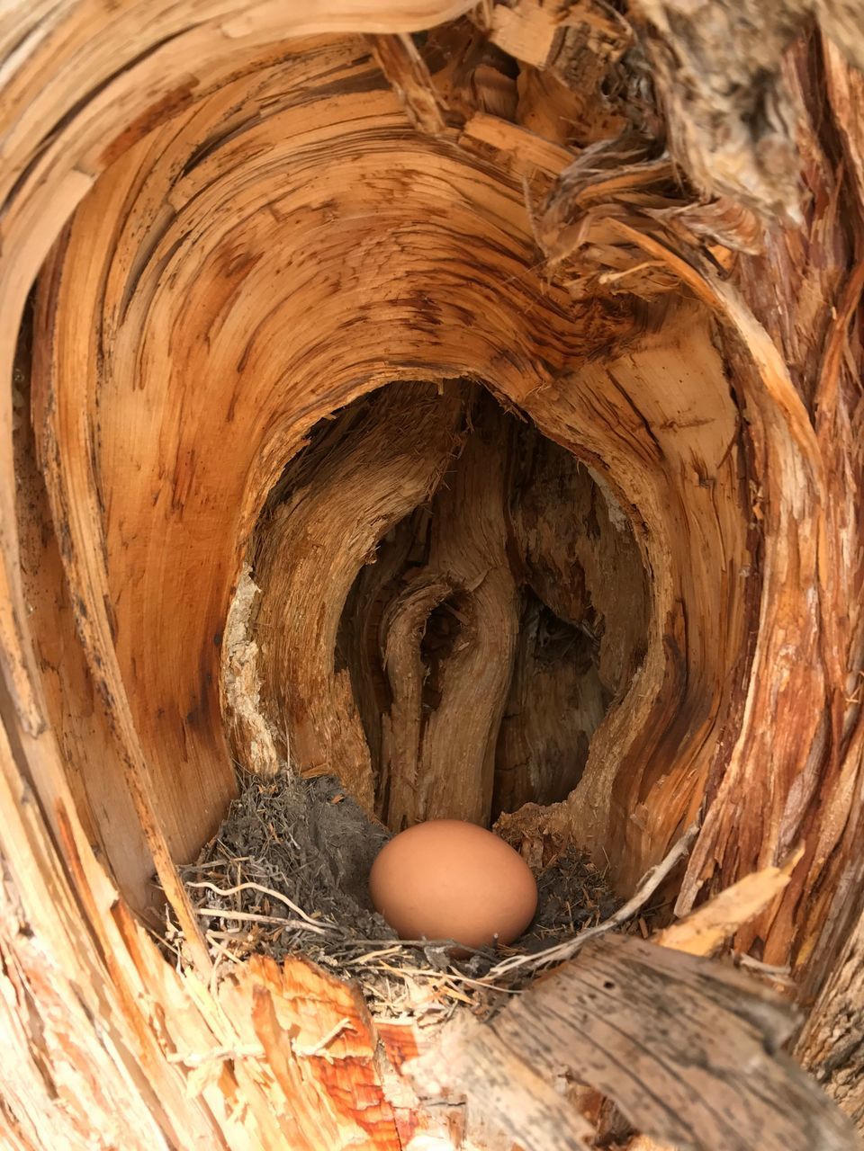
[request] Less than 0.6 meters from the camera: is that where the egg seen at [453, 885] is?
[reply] yes
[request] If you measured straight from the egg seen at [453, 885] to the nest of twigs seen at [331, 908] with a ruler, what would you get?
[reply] about 0.039 meters
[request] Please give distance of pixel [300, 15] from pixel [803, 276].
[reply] about 0.141 meters
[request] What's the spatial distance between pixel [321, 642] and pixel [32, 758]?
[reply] about 0.202 meters
